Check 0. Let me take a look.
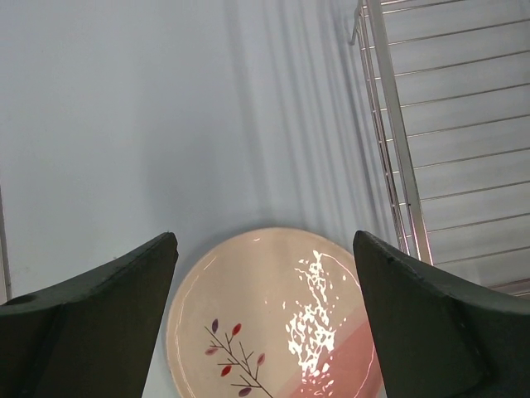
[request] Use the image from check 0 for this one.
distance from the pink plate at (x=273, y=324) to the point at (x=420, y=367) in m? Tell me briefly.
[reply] Roughly 0.232 meters.
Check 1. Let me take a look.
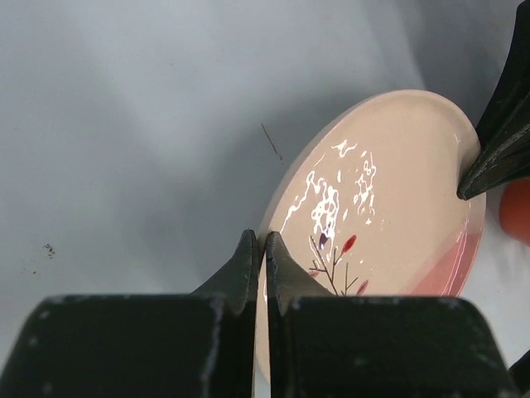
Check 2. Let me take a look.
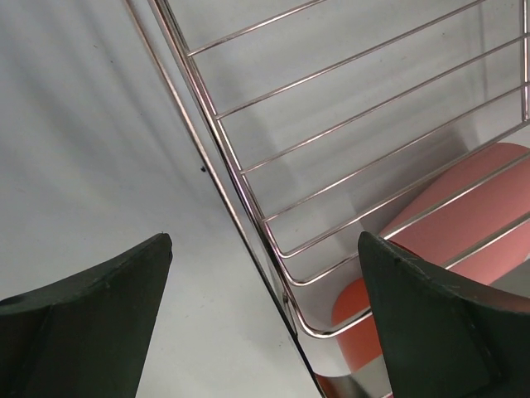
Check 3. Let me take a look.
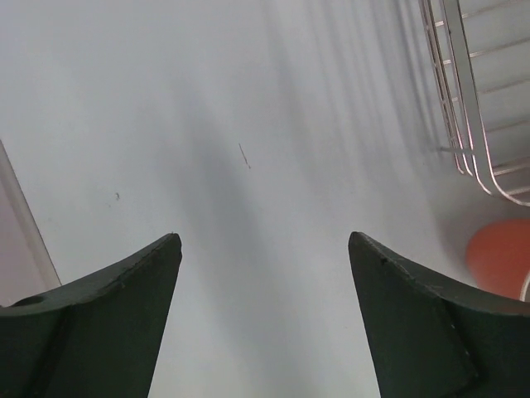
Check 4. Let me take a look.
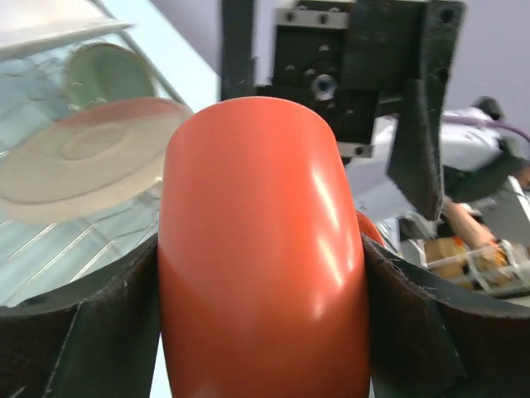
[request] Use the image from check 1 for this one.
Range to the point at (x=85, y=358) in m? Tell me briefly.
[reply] Estimated at 0.031 meters.
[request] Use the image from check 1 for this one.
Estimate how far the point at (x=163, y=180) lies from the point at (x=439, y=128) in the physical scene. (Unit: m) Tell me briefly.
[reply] About 0.172 meters.
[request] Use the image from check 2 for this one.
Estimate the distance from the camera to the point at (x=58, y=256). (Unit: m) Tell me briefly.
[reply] Looks like 0.168 meters.
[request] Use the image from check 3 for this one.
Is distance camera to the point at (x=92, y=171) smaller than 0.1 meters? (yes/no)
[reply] no
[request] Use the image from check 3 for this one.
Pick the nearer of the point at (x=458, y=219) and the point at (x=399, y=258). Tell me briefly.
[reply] The point at (x=399, y=258) sits closer.
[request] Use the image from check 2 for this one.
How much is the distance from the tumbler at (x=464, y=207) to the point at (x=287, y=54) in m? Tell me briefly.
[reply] It's about 0.137 meters.
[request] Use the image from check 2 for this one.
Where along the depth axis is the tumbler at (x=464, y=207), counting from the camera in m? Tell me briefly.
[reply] It's about 0.192 meters away.
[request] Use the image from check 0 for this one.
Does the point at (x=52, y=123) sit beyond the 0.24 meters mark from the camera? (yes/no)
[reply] yes
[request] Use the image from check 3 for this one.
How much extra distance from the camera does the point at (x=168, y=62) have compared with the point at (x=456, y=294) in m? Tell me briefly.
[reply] Close to 0.225 meters.
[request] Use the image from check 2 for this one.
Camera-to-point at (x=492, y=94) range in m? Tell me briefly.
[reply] I'd say 0.233 meters.
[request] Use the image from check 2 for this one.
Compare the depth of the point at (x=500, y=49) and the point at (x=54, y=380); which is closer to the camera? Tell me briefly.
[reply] Should be the point at (x=54, y=380).
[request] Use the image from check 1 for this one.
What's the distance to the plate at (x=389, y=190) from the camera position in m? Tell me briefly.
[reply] About 0.203 meters from the camera.
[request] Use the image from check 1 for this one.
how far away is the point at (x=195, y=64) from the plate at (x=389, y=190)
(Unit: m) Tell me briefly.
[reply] roughly 0.138 meters
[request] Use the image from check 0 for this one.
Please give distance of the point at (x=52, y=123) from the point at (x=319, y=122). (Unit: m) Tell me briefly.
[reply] Somewhere around 0.265 meters.
